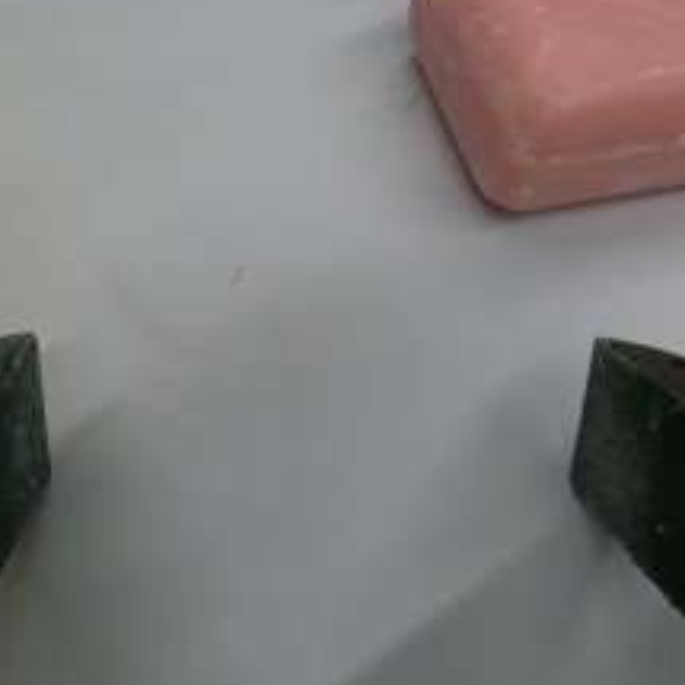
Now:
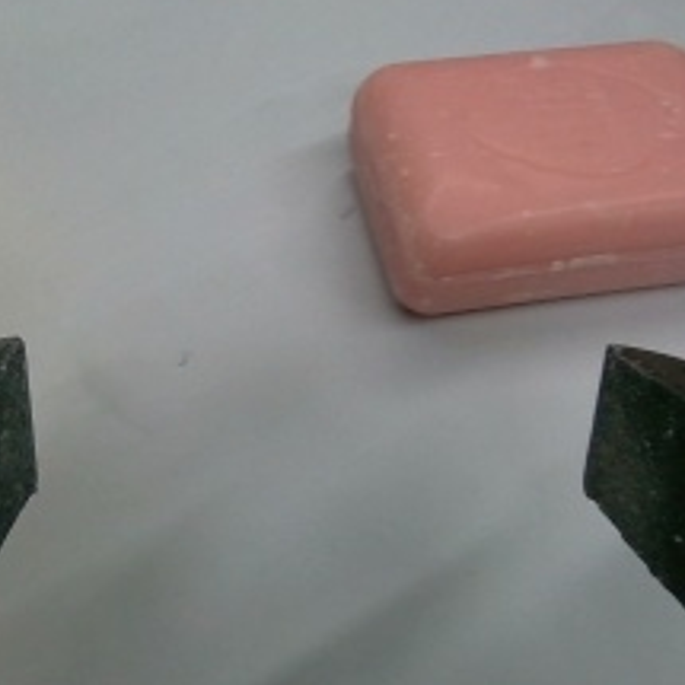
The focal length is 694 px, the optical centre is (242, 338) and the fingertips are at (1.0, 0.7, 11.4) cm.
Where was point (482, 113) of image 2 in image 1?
out of view
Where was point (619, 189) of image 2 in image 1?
out of view
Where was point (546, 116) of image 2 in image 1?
out of view
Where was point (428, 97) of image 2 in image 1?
out of view
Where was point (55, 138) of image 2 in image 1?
[63, 33]
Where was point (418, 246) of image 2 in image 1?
[523, 119]
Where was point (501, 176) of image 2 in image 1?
[621, 29]
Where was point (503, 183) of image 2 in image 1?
[624, 36]
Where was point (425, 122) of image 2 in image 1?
out of view
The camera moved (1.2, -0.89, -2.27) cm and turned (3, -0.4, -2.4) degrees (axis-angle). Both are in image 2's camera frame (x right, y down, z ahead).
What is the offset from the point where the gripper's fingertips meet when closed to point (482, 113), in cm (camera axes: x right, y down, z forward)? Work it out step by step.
Match in image 1: out of view, so can't triangulate
Estimated depth ≈ 13.9 cm
Right of the camera = (x − centre x) × depth ÷ focal length = (482 − 242) × 13.9 ÷ 694 = 4.8 cm
Down from the camera = (y − centre y) × depth ÷ focal length = (113 − 338) × 13.9 ÷ 694 = -4.5 cm
From the fingertips = (right, down, depth) − fingertips = (4.8, -4.5, 13.9) − (1.0, 0.7, 11.4) = (3.8, -5.2, 2.5) cm
Would the fingertips close on that exact spot? no
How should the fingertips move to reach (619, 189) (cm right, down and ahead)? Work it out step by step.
Match in image 1: out of view, so can't triangulate
Estimated depth ≈ 13.0 cm
Right of the camera = (x − centre x) × depth ÷ focal length = (619 − 242) × 13.0 ÷ 694 = 7.1 cm
Down from the camera = (y − centre y) × depth ÷ focal length = (189 − 338) × 13.0 ÷ 694 = -2.8 cm
From the fingertips = (right, down, depth) − fingertips = (7.1, -2.8, 13.0) − (1.0, 0.7, 11.4) = (6.1, -3.5, 1.6) cm
Would the fingertips close on that exact spot? no
